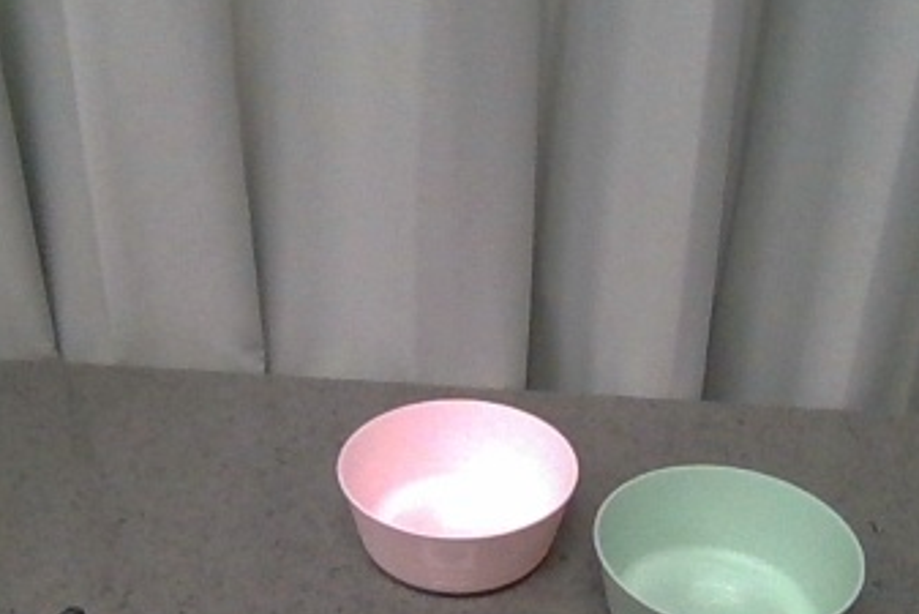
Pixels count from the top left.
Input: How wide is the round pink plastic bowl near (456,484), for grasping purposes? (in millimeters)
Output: 111 mm.
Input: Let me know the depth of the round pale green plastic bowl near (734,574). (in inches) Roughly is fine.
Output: 21 in.
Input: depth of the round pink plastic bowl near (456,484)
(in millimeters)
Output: 594 mm.
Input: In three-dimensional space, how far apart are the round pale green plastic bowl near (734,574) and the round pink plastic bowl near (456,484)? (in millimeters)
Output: 154 mm.
